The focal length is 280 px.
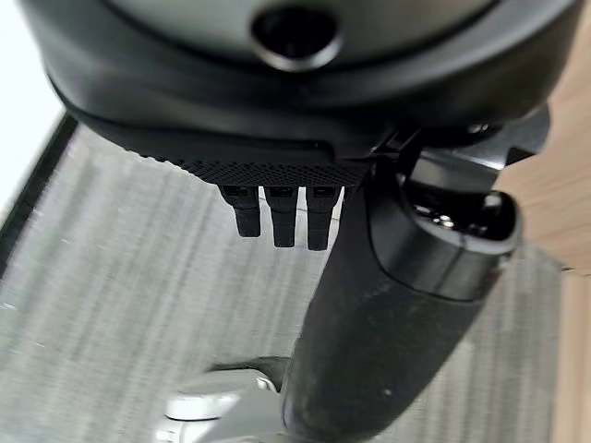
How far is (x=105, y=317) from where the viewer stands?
0.54 m

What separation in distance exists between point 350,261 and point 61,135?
2.499 ft

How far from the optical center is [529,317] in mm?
647

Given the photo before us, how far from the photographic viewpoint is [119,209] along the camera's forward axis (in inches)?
23.12

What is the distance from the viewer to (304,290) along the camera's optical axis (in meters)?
0.59

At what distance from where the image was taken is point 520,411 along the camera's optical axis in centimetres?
59.3

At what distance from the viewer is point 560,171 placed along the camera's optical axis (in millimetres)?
457

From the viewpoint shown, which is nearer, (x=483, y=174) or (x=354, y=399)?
(x=483, y=174)

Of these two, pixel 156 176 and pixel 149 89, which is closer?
pixel 149 89

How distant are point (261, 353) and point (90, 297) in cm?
34.7

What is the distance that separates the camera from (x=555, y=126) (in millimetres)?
403

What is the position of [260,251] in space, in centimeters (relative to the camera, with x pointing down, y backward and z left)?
(4.2, -60.3, 10.4)

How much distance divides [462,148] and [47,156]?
0.77m

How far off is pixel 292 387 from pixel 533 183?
595 millimetres

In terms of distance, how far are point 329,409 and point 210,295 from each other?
526 millimetres

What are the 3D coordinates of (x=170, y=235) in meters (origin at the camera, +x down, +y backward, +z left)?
(0.008, -0.588, 0.290)

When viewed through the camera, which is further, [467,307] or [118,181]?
[118,181]

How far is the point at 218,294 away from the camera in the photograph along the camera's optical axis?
22.52 inches

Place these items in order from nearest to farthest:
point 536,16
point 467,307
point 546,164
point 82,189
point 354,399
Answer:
point 536,16, point 467,307, point 354,399, point 546,164, point 82,189

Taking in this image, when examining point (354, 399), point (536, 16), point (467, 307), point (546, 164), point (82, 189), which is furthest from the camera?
point (82, 189)

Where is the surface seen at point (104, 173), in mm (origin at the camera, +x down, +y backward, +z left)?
(-124, -600, 435)

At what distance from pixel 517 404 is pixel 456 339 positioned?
0.75 meters

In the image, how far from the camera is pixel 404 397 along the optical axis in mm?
77
